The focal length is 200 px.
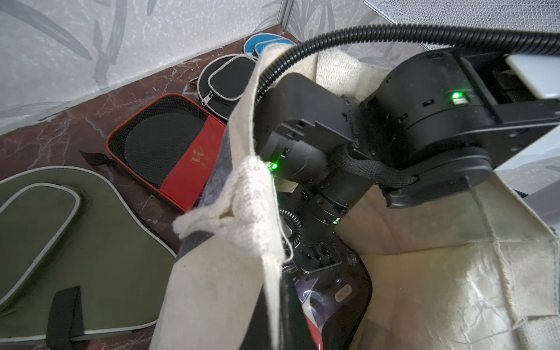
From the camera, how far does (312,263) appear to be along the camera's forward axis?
0.646 feet

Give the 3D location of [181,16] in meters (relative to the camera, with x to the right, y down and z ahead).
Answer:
(-0.222, -0.336, 0.447)

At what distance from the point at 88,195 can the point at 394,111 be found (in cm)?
39.7

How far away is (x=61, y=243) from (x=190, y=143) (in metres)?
0.210

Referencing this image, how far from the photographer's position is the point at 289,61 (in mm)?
126

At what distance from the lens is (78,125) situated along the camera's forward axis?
344mm

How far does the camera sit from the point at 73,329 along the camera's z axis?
0.743 feet

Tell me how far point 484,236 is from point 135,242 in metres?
0.422

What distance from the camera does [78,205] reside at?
272mm

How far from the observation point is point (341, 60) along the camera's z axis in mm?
157

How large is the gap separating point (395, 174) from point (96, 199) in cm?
38.2

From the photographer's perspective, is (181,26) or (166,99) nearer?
(166,99)

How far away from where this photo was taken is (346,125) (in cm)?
13.3

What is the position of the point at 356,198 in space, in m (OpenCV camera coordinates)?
(0.070, 0.020, 0.176)

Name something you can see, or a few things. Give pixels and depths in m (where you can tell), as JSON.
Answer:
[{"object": "olive case", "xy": [76, 242], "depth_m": 0.262}, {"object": "red-trimmed black mesh case", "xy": [169, 152]}]

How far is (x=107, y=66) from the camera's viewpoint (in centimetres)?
39.1

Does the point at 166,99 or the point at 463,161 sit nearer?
the point at 463,161

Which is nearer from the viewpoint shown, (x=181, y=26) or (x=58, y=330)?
(x=58, y=330)
